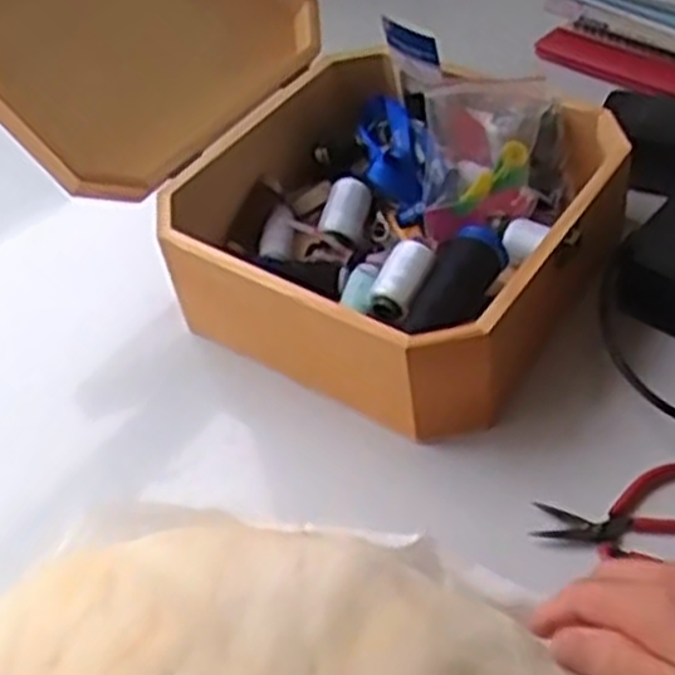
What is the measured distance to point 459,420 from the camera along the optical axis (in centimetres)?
55.6

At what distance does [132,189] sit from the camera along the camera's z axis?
2.048ft

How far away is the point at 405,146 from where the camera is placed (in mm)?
675

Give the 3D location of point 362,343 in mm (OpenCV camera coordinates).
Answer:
(14, 3, 532)

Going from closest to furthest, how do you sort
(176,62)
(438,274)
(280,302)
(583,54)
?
(280,302) → (438,274) → (176,62) → (583,54)

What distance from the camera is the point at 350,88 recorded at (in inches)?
27.89

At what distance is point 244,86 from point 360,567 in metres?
0.408

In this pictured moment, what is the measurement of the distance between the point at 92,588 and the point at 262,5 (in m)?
0.453

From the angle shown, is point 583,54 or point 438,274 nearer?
point 438,274

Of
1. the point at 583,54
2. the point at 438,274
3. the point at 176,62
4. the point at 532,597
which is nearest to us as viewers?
the point at 532,597

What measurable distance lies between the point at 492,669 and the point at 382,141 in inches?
16.07

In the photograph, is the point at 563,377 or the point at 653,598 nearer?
the point at 653,598

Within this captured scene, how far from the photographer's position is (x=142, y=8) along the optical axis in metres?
0.718

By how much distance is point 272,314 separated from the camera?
566 mm

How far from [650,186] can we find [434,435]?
27.9 cm

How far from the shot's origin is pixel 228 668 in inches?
15.87

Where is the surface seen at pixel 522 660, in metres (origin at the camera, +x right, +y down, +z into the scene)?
(0.077, 0.134, 0.412)

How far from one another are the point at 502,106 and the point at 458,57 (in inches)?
22.13

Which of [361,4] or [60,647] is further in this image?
[361,4]

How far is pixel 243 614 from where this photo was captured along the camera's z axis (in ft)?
1.370

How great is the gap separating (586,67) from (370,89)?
0.221m

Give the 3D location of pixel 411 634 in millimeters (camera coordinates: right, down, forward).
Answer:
(31, 121, 409)

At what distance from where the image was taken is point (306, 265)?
2.162 feet
